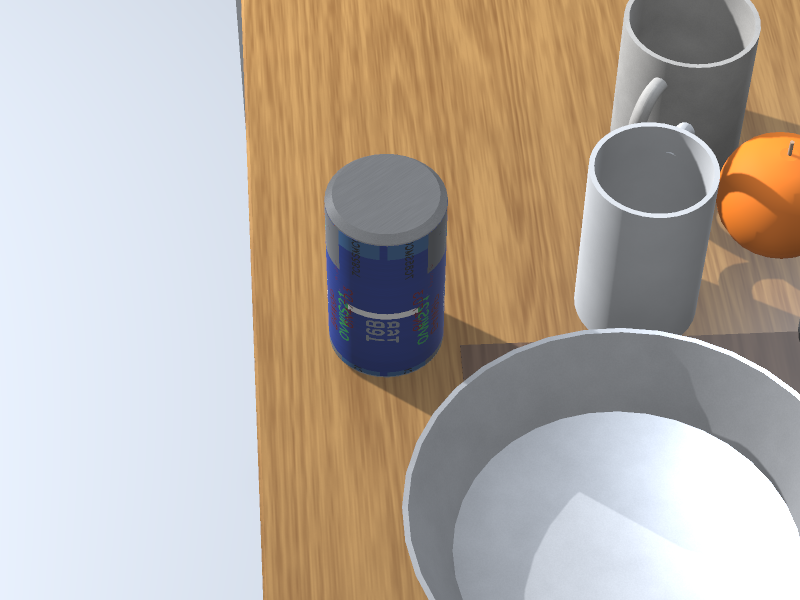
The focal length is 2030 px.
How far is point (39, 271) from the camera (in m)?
2.388
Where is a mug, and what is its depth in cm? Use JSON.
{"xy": [683, 84], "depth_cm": 118.8}
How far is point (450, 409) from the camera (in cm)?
108.8
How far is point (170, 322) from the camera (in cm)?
234.0
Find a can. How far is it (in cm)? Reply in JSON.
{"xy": [386, 263], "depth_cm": 107.4}
